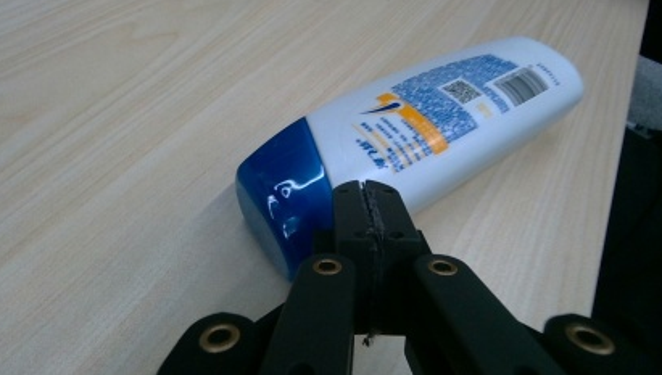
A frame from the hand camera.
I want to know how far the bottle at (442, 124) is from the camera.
It's about 13.3 cm away.

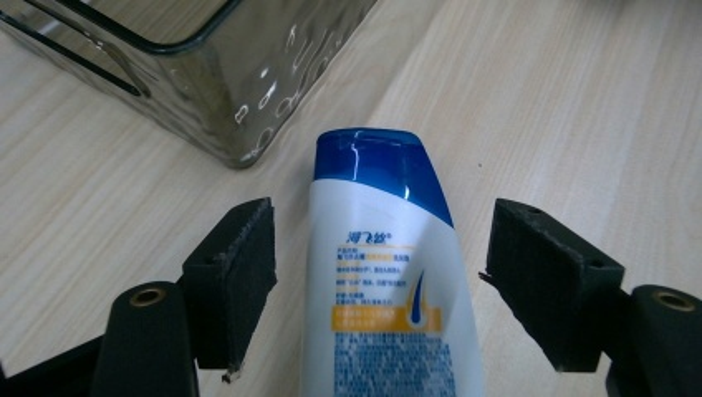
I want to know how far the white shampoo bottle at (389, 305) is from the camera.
It's about 11.0 cm away.

